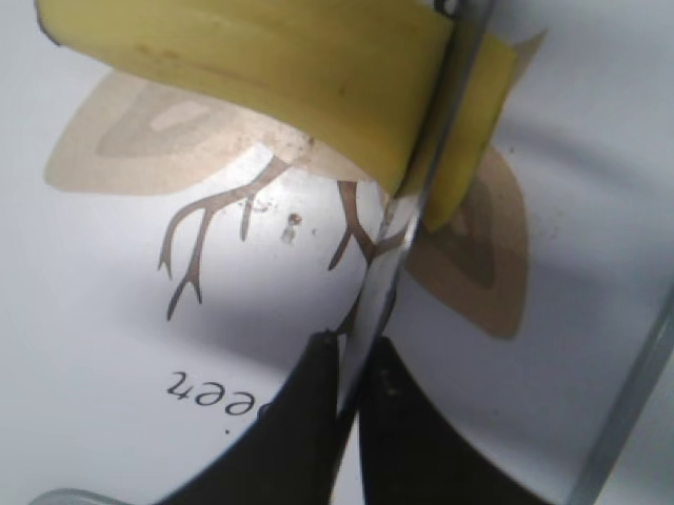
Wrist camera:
### Tell me which of point (467, 399) and point (167, 20) is more distant from the lens.
point (467, 399)

### Estimate depth: point (34, 104). Use centimetres.
13.5

### What is the distance between the camera and point (182, 328)? Use centimetres.
15.0

### i need the depth for point (582, 134)
Use centimetres.
13.8

### Find the distance between point (486, 368) and the camera. Use centimetres.
15.3

### Distance, point (486, 368) to point (582, 134)? Use centimetres.
7.1

### Q: distance between point (82, 277) and point (467, 399)? Use centimetres.
11.7

